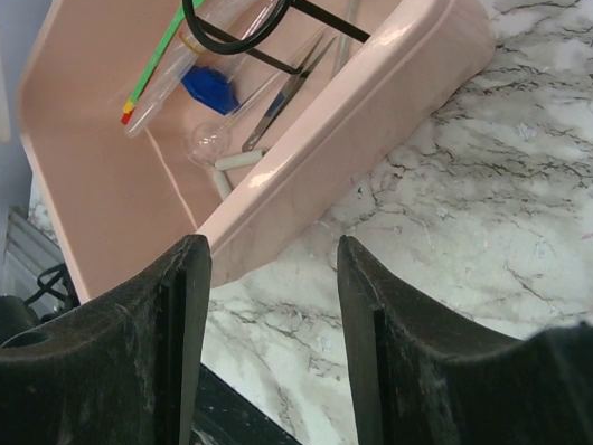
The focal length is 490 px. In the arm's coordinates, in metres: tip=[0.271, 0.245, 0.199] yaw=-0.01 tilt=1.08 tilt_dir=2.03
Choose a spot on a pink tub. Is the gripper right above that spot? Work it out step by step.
Pink tub: at (130, 195)
Going straight down, the gripper lands at: (479, 221)
Error right in the picture ≈ -0.231 m
Error up in the picture ≈ 0.018 m
Picture right, in the arm's axes = (cos(yaw), sin(yaw)) = (cos(-0.01), sin(-0.01)) = (1.000, -0.010)
Picture up, in the arm's axes = (-sin(yaw), cos(yaw)) = (0.010, 1.000)
Move = error right × picture right + error up × picture up = -0.231 × (1.000, -0.010) + 0.018 × (0.010, 1.000) = (-0.231, 0.020) m
New position = tip + move = (0.271, 0.245) + (-0.231, 0.020) = (0.040, 0.265) m
Distance to move = √((-0.231)² + 0.020²) = 0.232 m
Lined up (within 0.02 m)? 0.232 ≥ 0.02, so no
